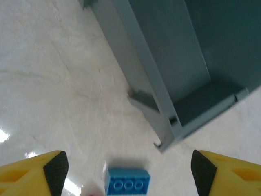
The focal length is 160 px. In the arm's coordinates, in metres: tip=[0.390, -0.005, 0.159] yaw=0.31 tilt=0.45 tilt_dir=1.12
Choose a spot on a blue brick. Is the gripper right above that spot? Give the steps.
Blue brick: pixel (128, 181)
Spot straight below the gripper: (97, 110)
Gap right in the picture ≈ 0.037 m
Gap up in the picture ≈ -0.104 m
Picture right, in the arm's axes = (cos(yaw), sin(yaw)) = (cos(0.31), sin(0.31)) = (0.952, 0.305)
Picture up, in the arm's axes = (-sin(yaw), cos(yaw)) = (-0.305, 0.952)
Move = gap right × picture right + gap up × picture up = 0.037 × (0.952, 0.305) + (-0.104) × (-0.305, 0.952) = (0.067, -0.088) m
Goal = tip + move = (0.390, -0.005) + (0.067, -0.088) = (0.457, -0.093) m
Length of the move = √(0.067² + (-0.088)²) = 0.111 m
Lined up (within 0.02 m)? 0.111 ≥ 0.02, so no
